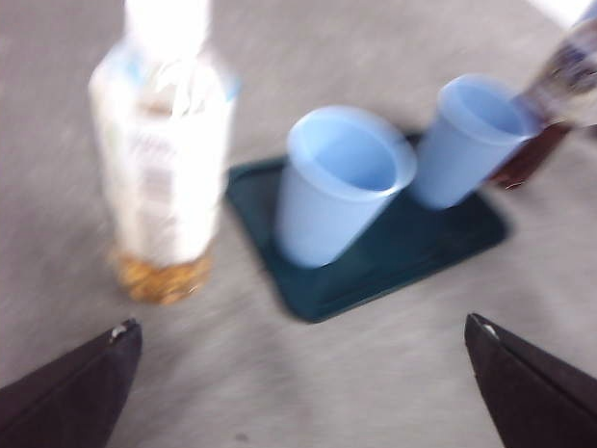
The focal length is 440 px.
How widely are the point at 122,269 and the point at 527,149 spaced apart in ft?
1.30

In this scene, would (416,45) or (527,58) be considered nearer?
(416,45)

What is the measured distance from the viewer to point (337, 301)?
343 mm

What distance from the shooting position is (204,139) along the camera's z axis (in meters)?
0.20

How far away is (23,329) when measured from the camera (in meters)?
0.28

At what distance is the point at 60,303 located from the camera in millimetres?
296

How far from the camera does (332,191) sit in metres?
0.27

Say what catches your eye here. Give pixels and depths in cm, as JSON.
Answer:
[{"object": "pale tea bottle", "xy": [164, 185], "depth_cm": 21.0}]

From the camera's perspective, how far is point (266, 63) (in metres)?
0.52

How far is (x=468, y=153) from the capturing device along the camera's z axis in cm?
37.1

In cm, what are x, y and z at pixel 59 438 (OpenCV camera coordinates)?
(-4.8, 4.3, 8.9)

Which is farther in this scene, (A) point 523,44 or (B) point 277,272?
(A) point 523,44

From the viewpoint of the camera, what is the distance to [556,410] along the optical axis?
0.08 meters

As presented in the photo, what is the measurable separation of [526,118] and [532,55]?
0.44 m

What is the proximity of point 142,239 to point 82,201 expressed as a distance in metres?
0.13

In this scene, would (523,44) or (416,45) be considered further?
(523,44)

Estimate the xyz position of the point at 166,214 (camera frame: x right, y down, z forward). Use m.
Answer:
(-0.068, -0.005, 0.227)

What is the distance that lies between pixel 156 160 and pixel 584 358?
38.6 centimetres
